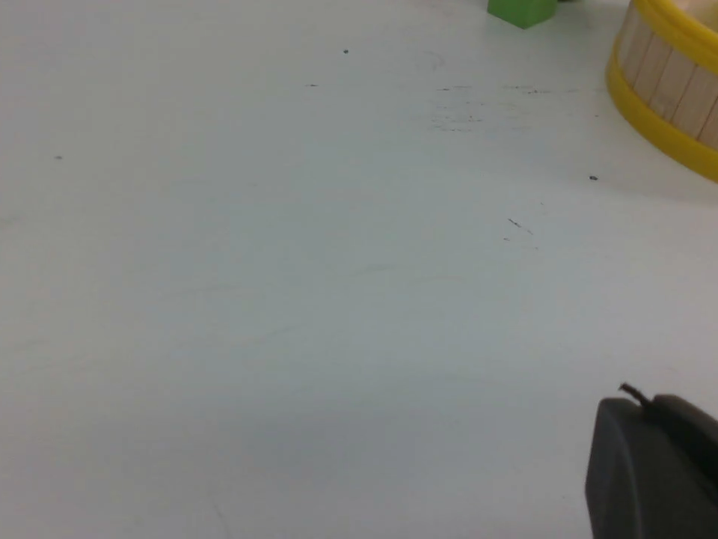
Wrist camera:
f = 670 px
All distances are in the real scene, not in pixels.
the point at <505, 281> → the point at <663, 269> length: 7.4 cm.
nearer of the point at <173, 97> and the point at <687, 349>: The point at <687, 349>.
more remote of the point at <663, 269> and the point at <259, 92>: The point at <259, 92>.
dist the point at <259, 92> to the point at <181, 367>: 19.7 cm.
